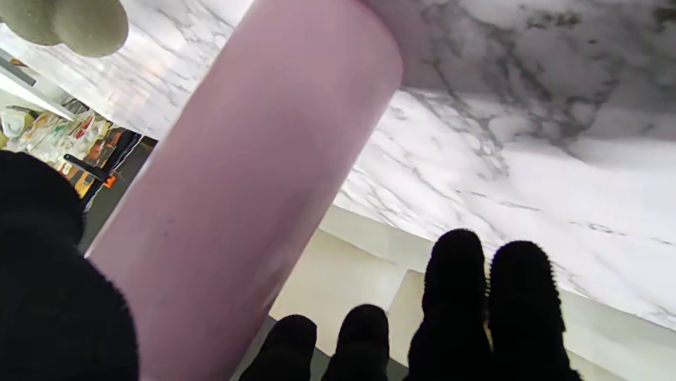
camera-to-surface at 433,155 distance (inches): 9.5
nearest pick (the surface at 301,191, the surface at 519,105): surface at 301,191
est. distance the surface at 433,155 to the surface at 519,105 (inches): 3.2
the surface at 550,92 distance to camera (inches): 5.8
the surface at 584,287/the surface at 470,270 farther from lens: surface at 584,287
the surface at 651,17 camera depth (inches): 4.2
